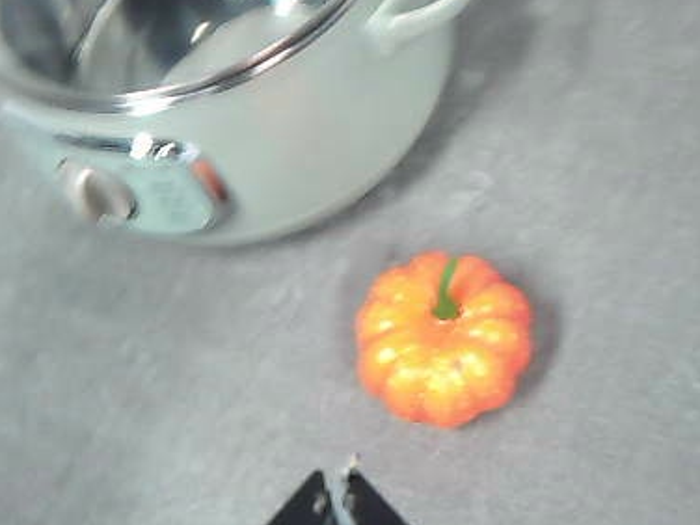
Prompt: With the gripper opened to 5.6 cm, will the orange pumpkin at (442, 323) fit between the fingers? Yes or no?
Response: No.

